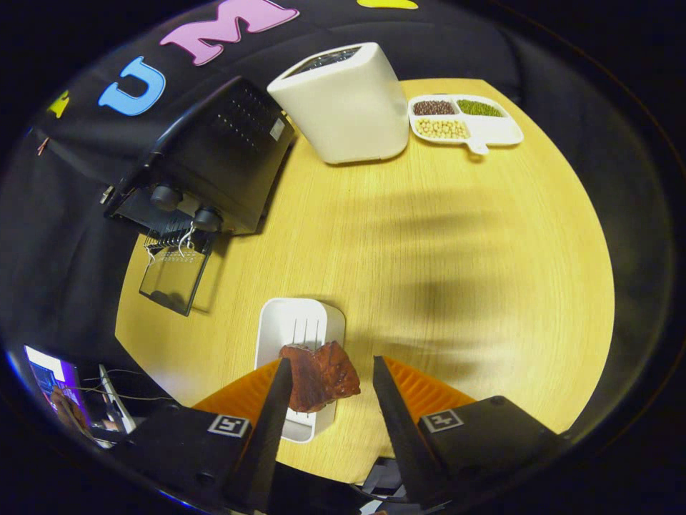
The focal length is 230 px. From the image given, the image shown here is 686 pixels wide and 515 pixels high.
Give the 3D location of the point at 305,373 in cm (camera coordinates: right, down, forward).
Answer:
(-2.8, 10.3, 15.9)

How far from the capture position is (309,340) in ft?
0.753

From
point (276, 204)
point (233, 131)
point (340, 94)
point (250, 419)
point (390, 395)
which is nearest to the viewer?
point (250, 419)

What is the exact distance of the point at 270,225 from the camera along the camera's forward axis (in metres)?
0.332

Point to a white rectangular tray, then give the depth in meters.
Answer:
(299, 322), 0.242 meters

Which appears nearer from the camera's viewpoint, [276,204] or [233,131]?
[233,131]

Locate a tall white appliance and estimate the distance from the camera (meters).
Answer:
(346, 100), 0.182 meters

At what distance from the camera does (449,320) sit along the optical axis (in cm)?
18.9

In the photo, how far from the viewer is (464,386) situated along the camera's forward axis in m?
0.157

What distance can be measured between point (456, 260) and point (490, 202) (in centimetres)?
8.6

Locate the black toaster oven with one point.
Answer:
(221,154)

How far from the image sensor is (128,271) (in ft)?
2.022

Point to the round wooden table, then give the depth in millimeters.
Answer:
[449,272], 205 millimeters

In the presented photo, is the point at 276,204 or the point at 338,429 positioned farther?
the point at 276,204

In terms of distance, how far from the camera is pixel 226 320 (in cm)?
30.2

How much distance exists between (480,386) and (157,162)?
398 millimetres

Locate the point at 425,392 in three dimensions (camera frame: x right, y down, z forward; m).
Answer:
(0.042, 0.074, 0.091)

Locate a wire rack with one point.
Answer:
(171, 239)

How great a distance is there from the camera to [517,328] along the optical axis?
0.156 meters

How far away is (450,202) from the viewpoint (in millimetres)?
229

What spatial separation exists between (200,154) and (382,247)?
24.0 cm

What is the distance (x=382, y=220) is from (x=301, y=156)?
220 millimetres
